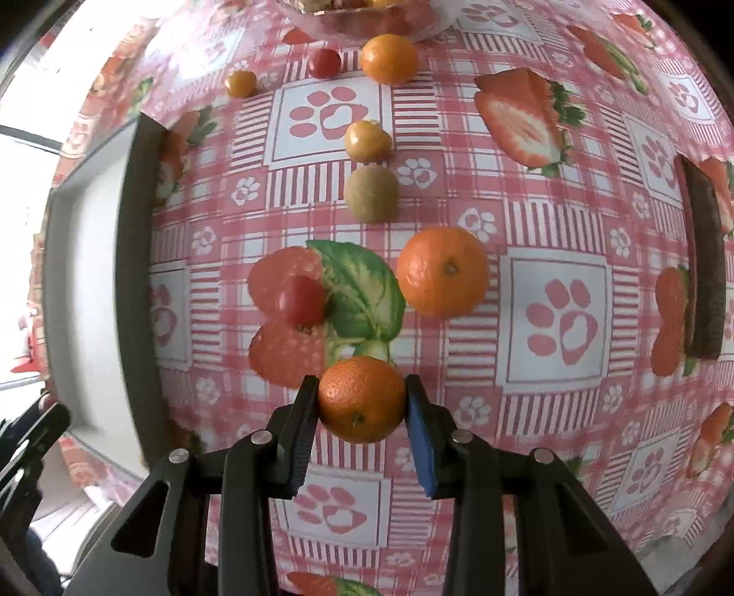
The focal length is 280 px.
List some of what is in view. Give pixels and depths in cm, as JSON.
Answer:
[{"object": "larger orange", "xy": [443, 272], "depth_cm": 10.3}, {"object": "small orange", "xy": [361, 398], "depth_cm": 10.2}, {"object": "tablecloth", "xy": [560, 220], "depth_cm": 12.0}]

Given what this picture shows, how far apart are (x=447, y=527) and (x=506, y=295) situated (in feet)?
0.499

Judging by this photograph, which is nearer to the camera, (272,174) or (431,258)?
(431,258)

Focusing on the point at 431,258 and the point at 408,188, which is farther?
the point at 408,188

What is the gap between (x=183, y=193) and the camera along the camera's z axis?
16.1 cm

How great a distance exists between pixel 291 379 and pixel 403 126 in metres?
0.158

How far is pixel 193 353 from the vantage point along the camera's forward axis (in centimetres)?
16.4

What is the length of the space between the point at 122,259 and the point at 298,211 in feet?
0.429

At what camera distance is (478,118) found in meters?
0.125

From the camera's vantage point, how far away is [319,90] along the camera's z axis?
5.55 inches

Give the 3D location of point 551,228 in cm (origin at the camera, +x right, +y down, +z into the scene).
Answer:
(10.3, -4.5, 12.2)

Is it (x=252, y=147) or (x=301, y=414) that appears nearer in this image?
(x=301, y=414)

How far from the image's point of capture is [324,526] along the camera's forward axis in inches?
6.07

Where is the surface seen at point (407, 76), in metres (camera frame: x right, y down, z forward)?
(0.027, -0.134, 0.117)

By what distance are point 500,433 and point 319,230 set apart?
0.149 metres

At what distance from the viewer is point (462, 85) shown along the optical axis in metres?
0.125

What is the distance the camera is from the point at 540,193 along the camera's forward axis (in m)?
0.122

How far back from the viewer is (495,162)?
0.126m
